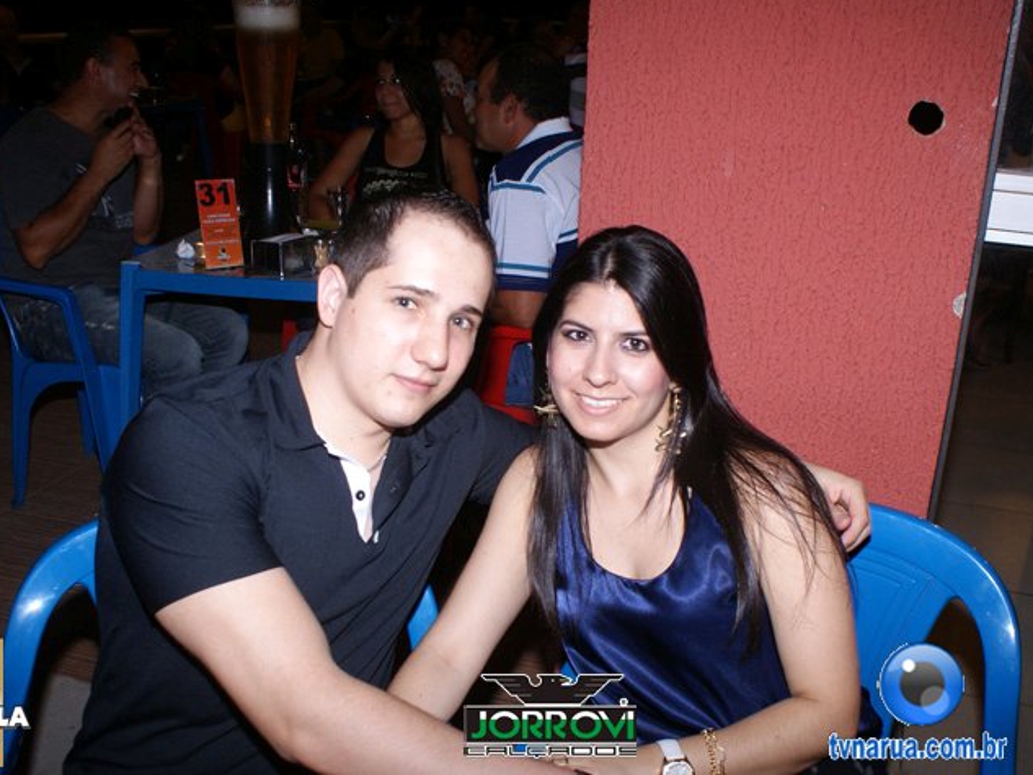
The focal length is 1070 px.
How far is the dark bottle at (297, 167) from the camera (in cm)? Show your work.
Edge pixels: (293, 121), (300, 224)
True size ≈ 30.7 cm
Size in pixels = √((300 - 293)² + (224 - 121)²) = 103 px
Depth = focal length × true size / size in pixels = 1070 × 30.7 / 103 = 318.9 cm
